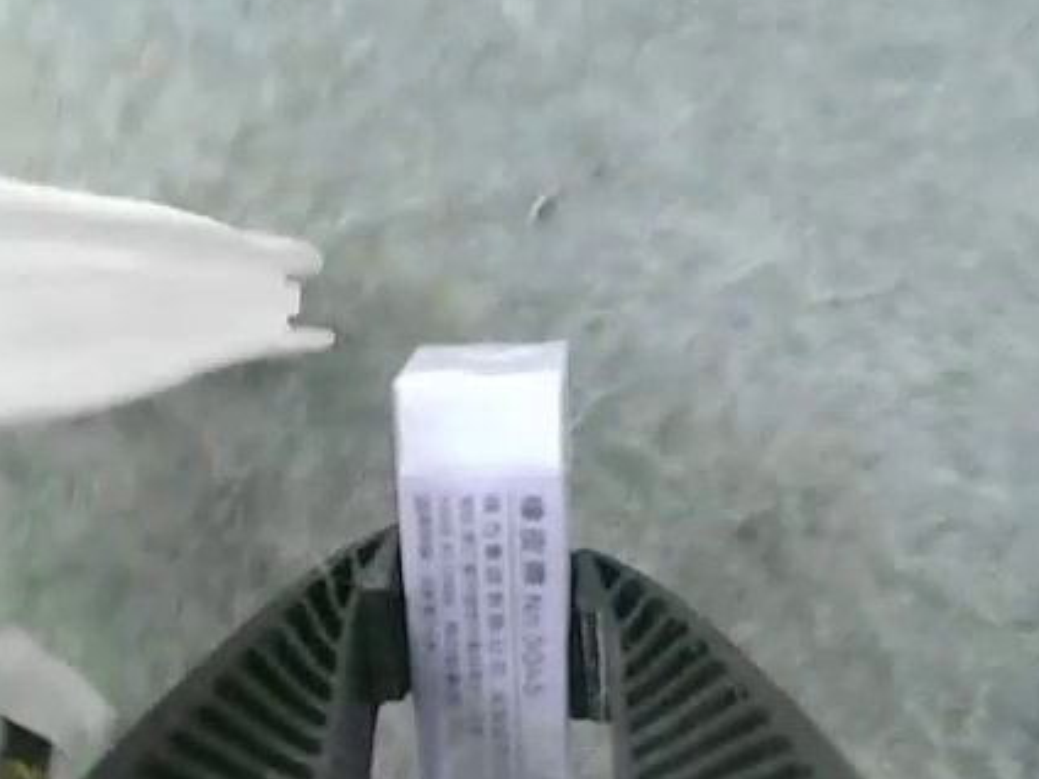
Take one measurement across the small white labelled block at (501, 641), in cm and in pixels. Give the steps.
True size: about 1.7 cm
Edges: (410, 643), (567, 640)
Apparent size = sqrt((567 - 410)^2 + (643 - 640)^2) = 157 px
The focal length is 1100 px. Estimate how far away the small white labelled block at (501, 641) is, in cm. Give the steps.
Depth = focal length * true size / apparent size = 1100 * 1.7 / 157 = 11.9 cm
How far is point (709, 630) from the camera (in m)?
0.111
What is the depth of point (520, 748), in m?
0.119
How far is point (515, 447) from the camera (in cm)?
11.1
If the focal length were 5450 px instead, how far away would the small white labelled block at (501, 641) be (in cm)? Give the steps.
Depth = focal length * true size / apparent size = 5450 * 1.7 / 157 = 59.0 cm
